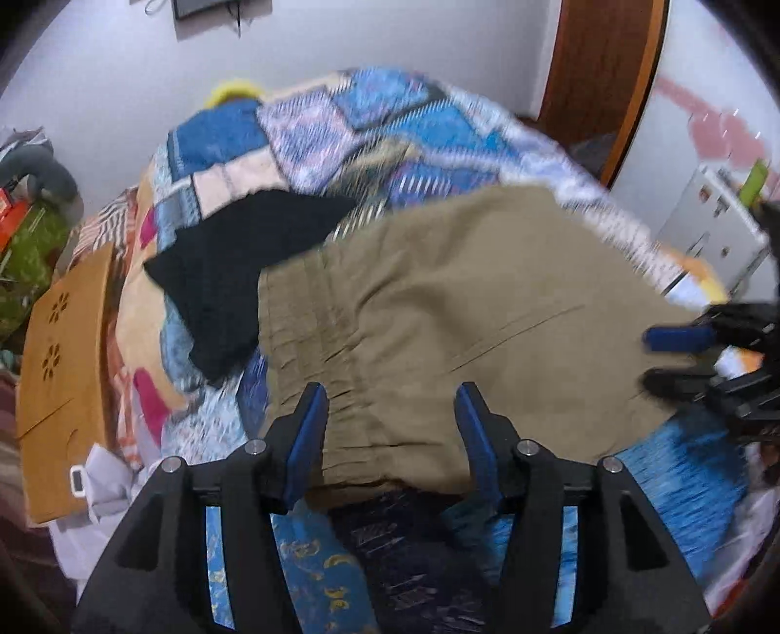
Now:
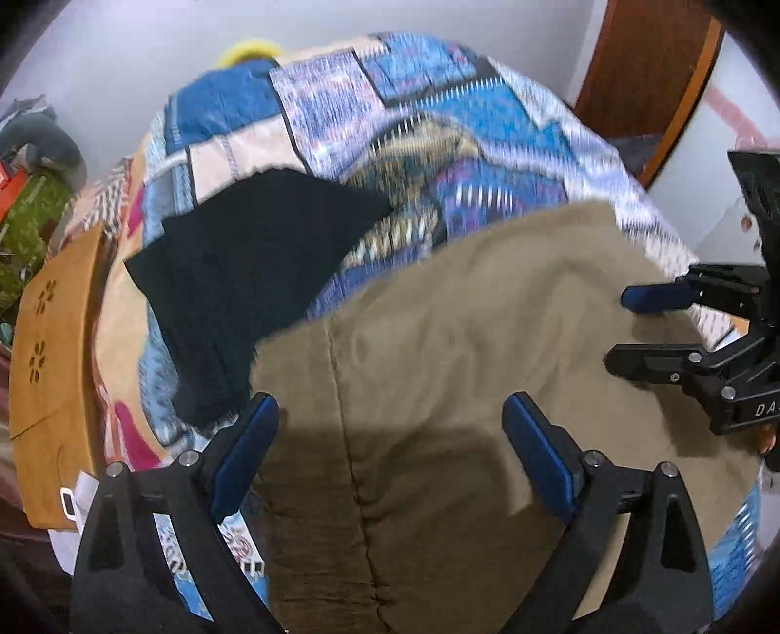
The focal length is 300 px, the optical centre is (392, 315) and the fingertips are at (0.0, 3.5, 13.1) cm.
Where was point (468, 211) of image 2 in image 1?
[409, 196]
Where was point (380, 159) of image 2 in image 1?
[349, 172]
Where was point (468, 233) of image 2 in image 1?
[409, 208]
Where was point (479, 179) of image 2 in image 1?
[418, 174]
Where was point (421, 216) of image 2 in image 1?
[376, 205]
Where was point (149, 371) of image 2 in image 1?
[169, 340]
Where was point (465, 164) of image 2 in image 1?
[408, 166]
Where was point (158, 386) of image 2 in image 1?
[176, 351]
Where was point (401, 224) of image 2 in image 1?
[363, 212]
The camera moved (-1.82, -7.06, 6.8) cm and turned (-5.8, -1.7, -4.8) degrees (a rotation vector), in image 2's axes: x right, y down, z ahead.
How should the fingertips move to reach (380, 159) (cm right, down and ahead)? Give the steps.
Same point in image 1: (349, 172)
Lens distortion: large, but it has little effect on this depth
Corrected for the turn = (349, 172) rotated by (5.8, 1.7, 4.8) degrees = (370, 130)
Disparity in y = 130 - 159 = -29 px
Pixels from centre = 130 - 315 = -185 px
Depth = (focal length × move down - pixels from centre × move ahead) / disparity = (300 × (-7.06) - (-185) × 6.8) / (-29) = (-2118 - (-1258)) / (-29) = -860 / (-29) = 29.7 cm
Right of the camera ≈ -1.2 cm
Down from the camera ≈ -17.0 cm
From the fingertips = (right, down, depth) - fingertips = (-1.2, -17.0, 29.7) - (0.0, 3.5, 13.1) = (-1.2, -20.5, 16.6) cm
Between the fingers? no
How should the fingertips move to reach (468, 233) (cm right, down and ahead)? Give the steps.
Same point in image 1: (409, 208)
Lens distortion: small
Corrected for the turn = (409, 208) rotated by (5.8, 1.7, 4.8) degrees = (429, 174)
Disparity in y = 174 - 233 = -59 px
Pixels from centre = 174 - 315 = -141 px
Depth = (focal length × move down - pixels from centre × move ahead) / disparity = (300 × (-7.06) - (-141) × 6.8) / (-59) = (-2118 - (-958.8)) / (-59) = -1159.2 / (-59) = 19.6 cm
Right of the camera ≈ 5.3 cm
Down from the camera ≈ -5.6 cm
From the fingertips = (right, down, depth) - fingertips = (5.3, -5.6, 19.6) - (0.0, 3.5, 13.1) = (5.3, -9.1, 6.5) cm
Between the fingers? no
